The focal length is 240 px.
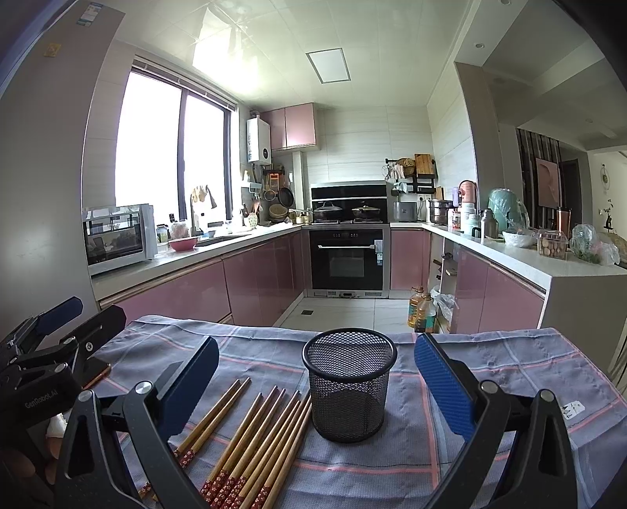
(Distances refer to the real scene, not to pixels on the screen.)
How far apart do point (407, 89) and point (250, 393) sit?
9.558ft

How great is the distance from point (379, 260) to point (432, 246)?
1.927 feet

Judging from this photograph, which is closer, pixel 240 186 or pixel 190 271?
pixel 190 271

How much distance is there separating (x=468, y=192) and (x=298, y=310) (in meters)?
1.84

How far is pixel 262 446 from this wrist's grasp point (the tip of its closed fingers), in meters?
0.17

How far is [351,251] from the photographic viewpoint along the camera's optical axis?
7.972 ft

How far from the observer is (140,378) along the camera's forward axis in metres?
0.28

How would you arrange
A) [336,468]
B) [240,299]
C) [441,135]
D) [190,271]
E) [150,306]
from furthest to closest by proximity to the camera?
1. [441,135]
2. [240,299]
3. [190,271]
4. [150,306]
5. [336,468]

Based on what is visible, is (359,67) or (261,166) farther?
(261,166)

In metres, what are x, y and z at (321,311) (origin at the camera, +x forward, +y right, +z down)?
(2.294, 0.067, 0.389)

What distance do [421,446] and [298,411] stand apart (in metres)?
0.15

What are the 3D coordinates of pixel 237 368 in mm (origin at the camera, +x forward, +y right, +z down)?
(334, -118, 149)

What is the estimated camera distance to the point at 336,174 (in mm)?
2800

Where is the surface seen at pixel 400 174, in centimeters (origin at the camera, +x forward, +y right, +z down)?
(254.5, 100.4, -113.8)

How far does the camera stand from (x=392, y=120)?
2.44 metres

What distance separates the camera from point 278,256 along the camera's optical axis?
79.08 inches

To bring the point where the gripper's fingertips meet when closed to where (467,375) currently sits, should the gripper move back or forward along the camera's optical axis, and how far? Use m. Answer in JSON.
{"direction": "back", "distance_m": 0.058}

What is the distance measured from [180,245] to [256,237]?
54.3 centimetres

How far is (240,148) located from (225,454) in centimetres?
265.5

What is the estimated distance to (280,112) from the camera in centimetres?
248.0

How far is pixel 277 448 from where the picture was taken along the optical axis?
0.638ft

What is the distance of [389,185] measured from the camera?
104.02 inches

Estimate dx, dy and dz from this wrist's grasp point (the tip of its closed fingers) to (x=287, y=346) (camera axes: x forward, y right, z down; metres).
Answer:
(0.258, -0.047, 0.089)

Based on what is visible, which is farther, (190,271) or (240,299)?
(240,299)

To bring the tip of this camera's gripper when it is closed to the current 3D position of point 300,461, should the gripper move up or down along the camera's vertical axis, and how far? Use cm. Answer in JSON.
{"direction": "down", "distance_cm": 14.9}

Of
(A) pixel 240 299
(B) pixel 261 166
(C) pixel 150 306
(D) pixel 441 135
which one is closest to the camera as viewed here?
(C) pixel 150 306

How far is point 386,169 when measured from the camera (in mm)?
2622
